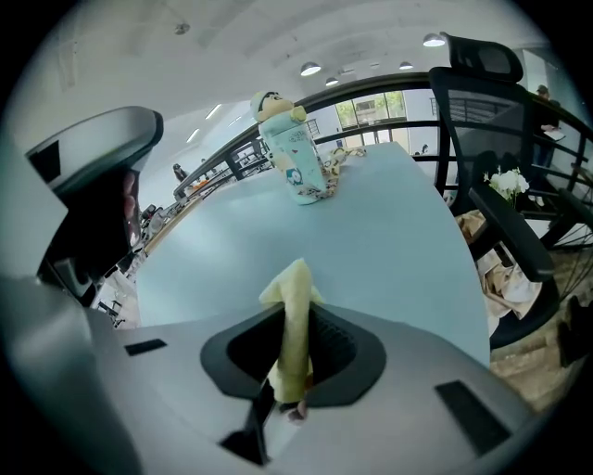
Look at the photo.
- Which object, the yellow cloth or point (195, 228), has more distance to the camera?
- I think point (195, 228).
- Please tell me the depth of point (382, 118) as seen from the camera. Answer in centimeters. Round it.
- The depth is 374 cm.
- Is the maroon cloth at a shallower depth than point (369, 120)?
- This photo doesn't show any maroon cloth.
